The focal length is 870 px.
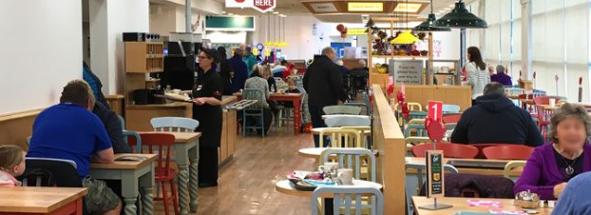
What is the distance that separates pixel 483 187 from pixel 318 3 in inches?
712

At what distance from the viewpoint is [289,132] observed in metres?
15.5

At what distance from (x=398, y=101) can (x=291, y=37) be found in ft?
90.1

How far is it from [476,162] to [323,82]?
574 cm

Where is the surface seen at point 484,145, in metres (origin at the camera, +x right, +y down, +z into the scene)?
(1.34, 0.27, 6.18)

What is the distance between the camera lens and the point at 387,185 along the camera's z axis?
425 cm

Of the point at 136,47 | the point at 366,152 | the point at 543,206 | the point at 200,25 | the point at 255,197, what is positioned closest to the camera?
the point at 543,206

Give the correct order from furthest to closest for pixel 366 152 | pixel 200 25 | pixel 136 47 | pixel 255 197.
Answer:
pixel 200 25
pixel 136 47
pixel 255 197
pixel 366 152

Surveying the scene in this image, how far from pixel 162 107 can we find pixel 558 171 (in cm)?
610

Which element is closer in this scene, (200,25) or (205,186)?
(205,186)

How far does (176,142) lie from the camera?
7.18m

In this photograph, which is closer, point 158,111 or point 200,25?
point 158,111

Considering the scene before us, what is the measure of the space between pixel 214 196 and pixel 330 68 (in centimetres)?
331

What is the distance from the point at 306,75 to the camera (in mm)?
11521

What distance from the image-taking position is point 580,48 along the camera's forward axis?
14.0 m

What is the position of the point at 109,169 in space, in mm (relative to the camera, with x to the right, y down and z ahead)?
(-1223, 410, 5711)

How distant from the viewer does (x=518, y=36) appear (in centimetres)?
1971

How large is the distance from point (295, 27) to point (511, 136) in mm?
30737

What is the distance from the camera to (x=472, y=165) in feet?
18.3

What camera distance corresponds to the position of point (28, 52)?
24.6 ft

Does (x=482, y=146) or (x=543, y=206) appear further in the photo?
(x=482, y=146)

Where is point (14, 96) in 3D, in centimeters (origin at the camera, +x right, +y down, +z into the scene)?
(-234, -9, 724)

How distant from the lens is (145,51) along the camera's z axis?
10.2 m
